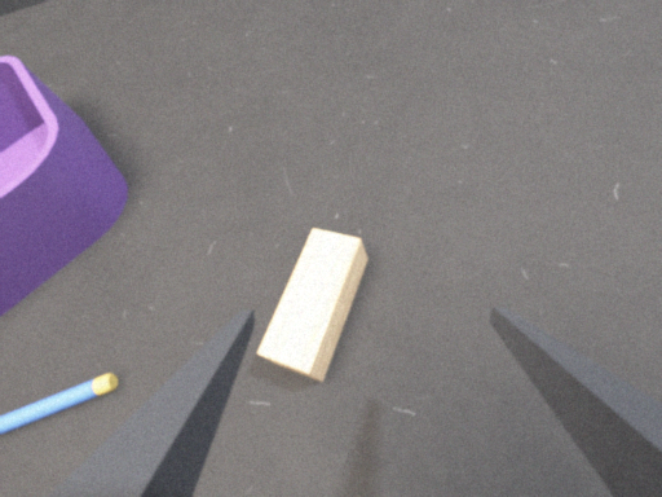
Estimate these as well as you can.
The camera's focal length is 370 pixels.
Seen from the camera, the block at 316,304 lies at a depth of 17.9 cm.
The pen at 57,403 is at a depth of 20.6 cm.
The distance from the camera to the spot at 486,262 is 19.4 cm.
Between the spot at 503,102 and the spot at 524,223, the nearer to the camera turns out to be the spot at 524,223.
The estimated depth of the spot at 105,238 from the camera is 27.2 cm.
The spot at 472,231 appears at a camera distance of 20.4 cm.
